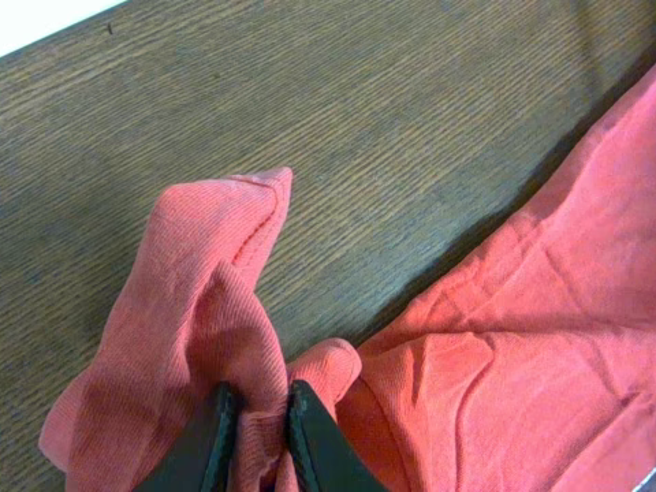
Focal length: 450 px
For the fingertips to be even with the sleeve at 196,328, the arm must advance 1.2 cm.
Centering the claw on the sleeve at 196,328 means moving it 1.5 cm left and 1.1 cm up.
